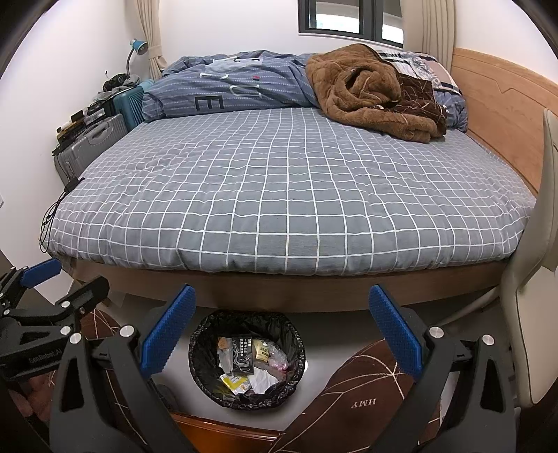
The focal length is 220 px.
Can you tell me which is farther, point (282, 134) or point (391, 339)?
point (282, 134)

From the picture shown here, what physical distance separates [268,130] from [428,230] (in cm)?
60.9

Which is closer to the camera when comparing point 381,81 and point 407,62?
point 381,81

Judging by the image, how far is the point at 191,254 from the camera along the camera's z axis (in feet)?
1.135

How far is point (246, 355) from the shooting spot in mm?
514

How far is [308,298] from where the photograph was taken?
45.8 centimetres

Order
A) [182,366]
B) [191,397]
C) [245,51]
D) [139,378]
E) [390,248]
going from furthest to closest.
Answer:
[245,51] → [182,366] → [191,397] → [390,248] → [139,378]

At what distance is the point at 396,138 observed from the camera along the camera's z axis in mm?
680

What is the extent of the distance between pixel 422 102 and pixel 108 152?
1.384 metres

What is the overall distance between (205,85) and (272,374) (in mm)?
1232

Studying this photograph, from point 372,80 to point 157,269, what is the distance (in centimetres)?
101.4

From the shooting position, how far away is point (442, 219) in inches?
14.23

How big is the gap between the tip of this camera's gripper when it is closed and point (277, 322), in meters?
0.444

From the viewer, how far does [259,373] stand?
0.493 metres

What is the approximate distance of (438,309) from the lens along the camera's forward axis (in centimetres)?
69.2

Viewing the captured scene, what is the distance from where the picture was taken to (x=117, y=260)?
369 millimetres

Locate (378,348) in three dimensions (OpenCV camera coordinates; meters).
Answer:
(0.137, 0.177, 0.255)

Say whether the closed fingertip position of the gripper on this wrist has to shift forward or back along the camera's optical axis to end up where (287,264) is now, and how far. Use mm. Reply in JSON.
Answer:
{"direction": "forward", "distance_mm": 213}

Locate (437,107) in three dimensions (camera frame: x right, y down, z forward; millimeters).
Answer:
(645, -504, 631)

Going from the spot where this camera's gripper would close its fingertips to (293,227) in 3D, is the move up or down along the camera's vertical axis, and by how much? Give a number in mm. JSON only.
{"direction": "up", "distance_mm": 36}

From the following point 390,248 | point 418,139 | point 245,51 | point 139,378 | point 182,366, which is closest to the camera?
point 139,378

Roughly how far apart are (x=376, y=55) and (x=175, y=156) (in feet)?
3.660

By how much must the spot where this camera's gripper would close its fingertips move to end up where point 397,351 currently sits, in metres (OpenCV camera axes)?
(0.049, 0.018, -0.056)

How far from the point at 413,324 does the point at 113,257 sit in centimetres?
53.0

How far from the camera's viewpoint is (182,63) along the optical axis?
965 mm

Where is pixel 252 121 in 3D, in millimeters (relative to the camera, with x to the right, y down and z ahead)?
(-133, -438, 811)

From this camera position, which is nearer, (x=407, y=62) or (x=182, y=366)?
(x=182, y=366)
